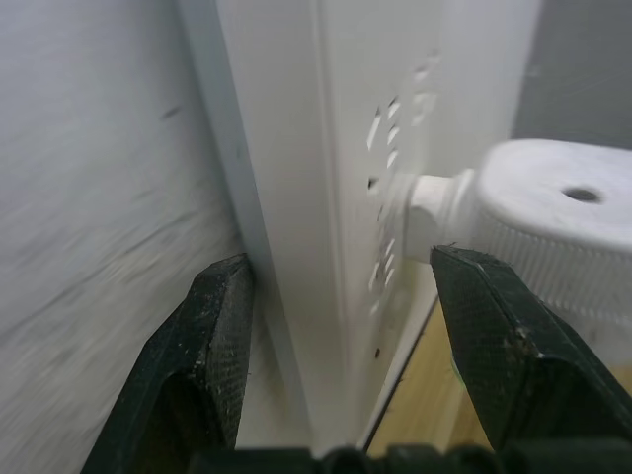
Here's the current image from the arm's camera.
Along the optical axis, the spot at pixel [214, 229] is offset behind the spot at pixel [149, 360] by 3 centimetres.
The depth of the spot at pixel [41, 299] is 7 centimetres.
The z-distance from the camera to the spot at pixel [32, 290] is 7 centimetres.
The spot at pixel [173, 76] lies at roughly 8 centimetres from the camera.
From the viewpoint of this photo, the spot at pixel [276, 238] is 9 centimetres away.
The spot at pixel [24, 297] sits 7 centimetres from the camera.
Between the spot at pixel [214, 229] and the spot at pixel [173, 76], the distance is 4 centimetres.
